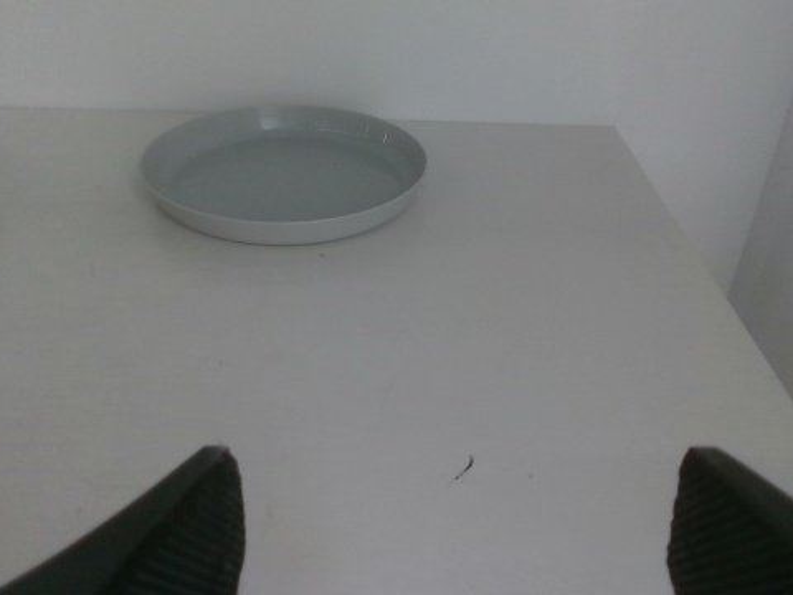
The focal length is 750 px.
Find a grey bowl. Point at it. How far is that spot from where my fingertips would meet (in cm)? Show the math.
Where the fingertips would meet: pixel (464, 495), depth ≈ 11.9 cm
Grey bowl: pixel (286, 171), depth ≈ 53.0 cm
Ahead = object depth - fingertip depth = 53.0 - 11.9 = 41.1 cm
Right of the fingertips ≈ -10.3 cm
Down from the fingertips ≈ -12.0 cm
Straight-line distance = √(ahead² + right² + down²) = √(41.1² + (-10.3)² + (-12.0)²) = 44.0 cm
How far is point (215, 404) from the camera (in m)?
0.335
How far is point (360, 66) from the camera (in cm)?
59.5
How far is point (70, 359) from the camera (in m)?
0.356
